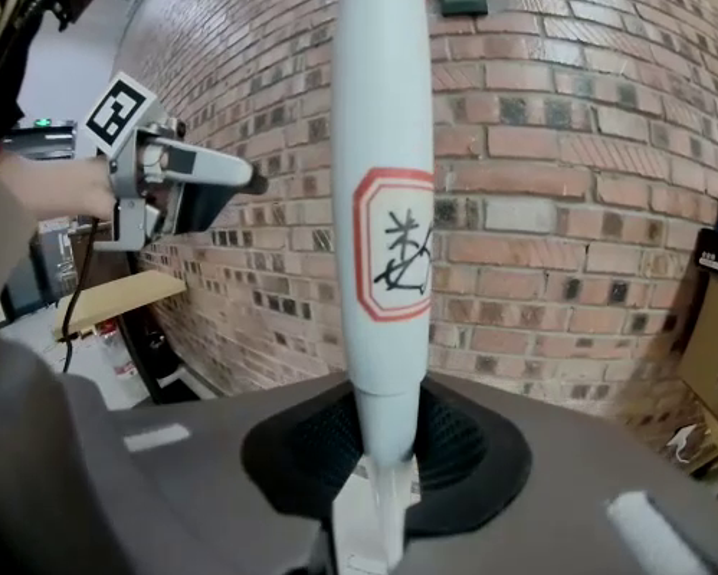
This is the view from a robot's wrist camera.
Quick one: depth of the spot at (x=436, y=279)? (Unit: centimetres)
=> Maybe 38 cm.
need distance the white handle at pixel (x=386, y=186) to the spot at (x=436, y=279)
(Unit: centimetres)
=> 36 cm
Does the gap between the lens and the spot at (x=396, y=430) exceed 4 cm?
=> Yes.
